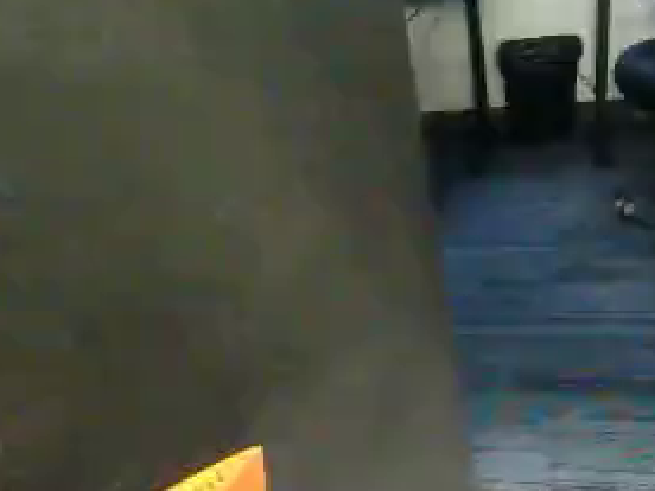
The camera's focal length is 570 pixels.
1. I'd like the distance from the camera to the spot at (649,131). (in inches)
Roughly 96.5 in.
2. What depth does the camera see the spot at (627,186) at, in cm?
Roughly 204.8 cm.
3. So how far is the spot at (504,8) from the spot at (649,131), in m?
Roughly 0.869 m.
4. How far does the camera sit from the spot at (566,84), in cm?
Roughly 252.5 cm.
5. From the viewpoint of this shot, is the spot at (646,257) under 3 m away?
Yes.
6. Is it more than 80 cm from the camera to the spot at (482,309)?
Yes.
